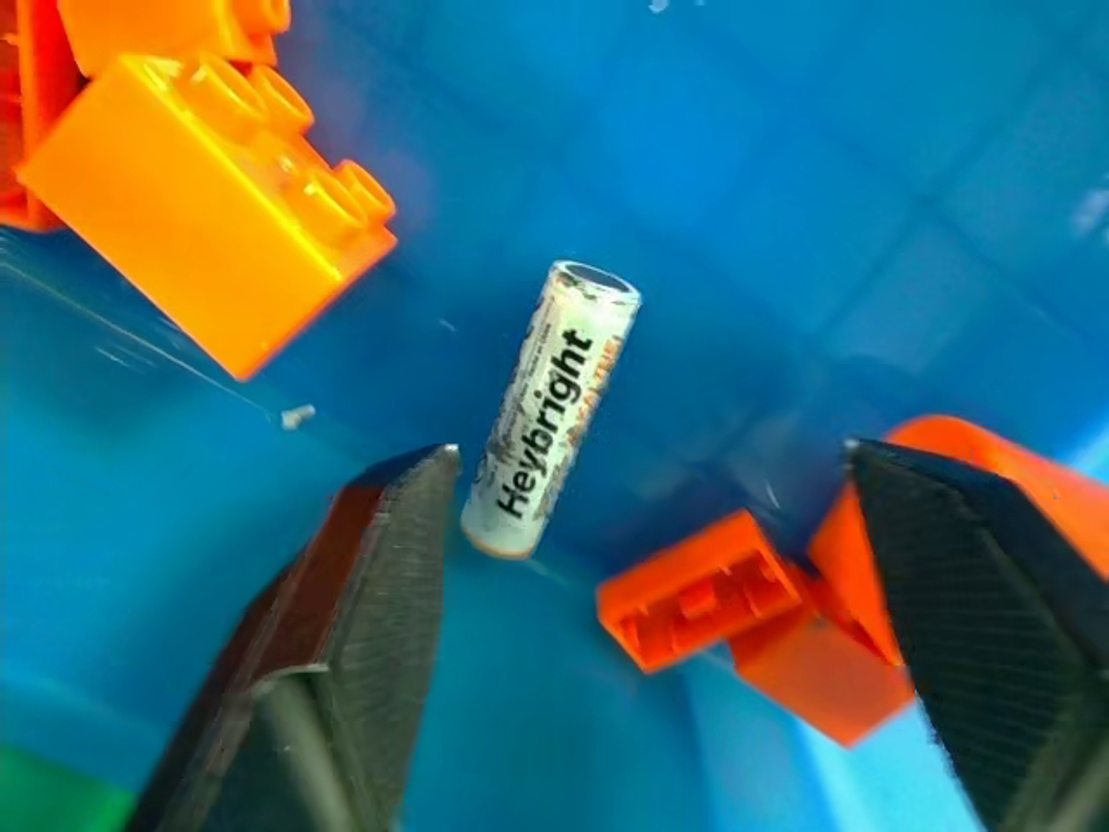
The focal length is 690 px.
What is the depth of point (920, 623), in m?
0.083
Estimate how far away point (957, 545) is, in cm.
7.4
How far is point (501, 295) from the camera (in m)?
0.112
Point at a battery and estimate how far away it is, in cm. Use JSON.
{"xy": [586, 307], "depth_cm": 9.6}
